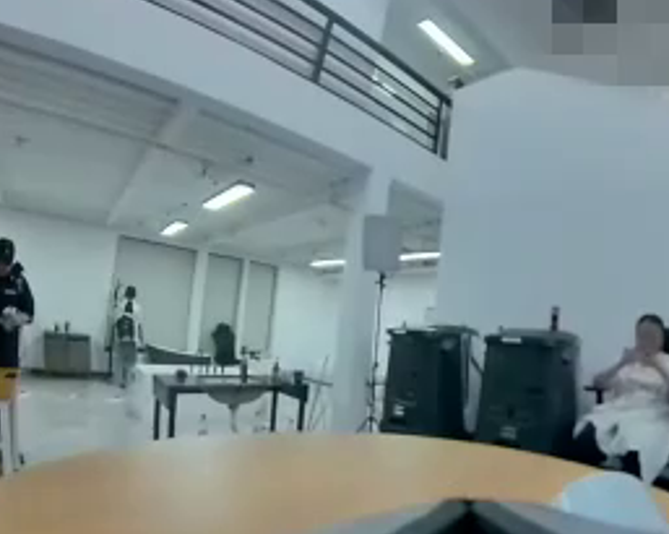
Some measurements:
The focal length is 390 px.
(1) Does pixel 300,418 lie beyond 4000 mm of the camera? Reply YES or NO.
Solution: NO
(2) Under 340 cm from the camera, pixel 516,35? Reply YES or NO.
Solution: NO
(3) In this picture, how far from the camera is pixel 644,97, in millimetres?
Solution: I'd estimate 2105 mm.
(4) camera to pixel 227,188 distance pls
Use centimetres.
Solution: Roughly 365.9 cm.
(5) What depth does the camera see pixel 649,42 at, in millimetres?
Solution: About 3765 mm.
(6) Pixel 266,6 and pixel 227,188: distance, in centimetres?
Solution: 156.7 cm
